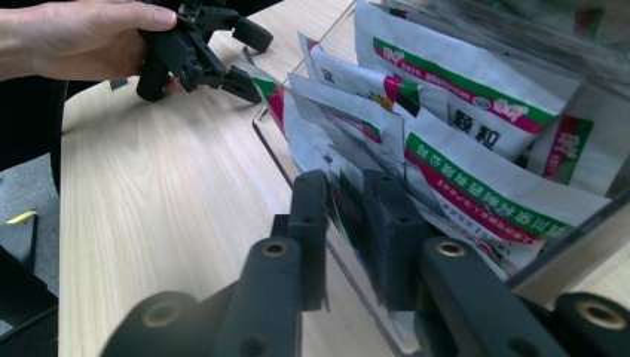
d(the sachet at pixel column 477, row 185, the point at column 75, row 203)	30.7 centimeters.
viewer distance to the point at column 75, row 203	27.2 centimeters.
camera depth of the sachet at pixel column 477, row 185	9.7 centimeters.
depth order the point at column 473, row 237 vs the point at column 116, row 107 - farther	The point at column 116, row 107.
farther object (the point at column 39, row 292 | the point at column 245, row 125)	The point at column 39, row 292.
